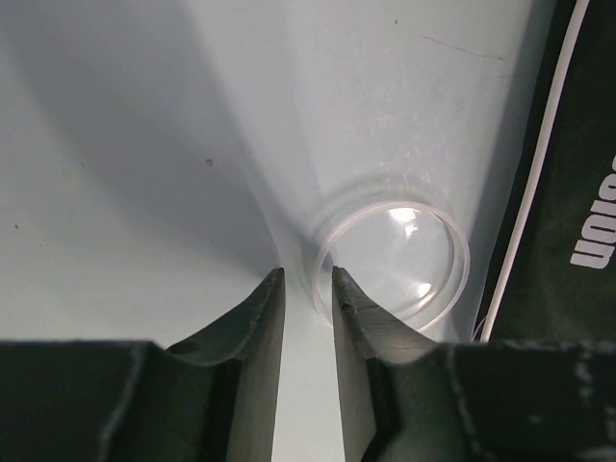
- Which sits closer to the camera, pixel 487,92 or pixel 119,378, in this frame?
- I'd say pixel 119,378.
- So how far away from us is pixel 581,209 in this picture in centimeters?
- Around 13.6 cm.
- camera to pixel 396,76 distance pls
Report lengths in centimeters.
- Depth: 12.6 cm.
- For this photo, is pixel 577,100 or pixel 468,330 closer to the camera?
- Pixel 577,100 sits closer.
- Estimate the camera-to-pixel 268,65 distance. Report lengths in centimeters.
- Looks like 11.8 cm.
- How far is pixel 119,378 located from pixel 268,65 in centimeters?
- Straight line: 10.8 cm.
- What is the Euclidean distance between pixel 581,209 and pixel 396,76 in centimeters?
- Straight line: 8.4 cm.
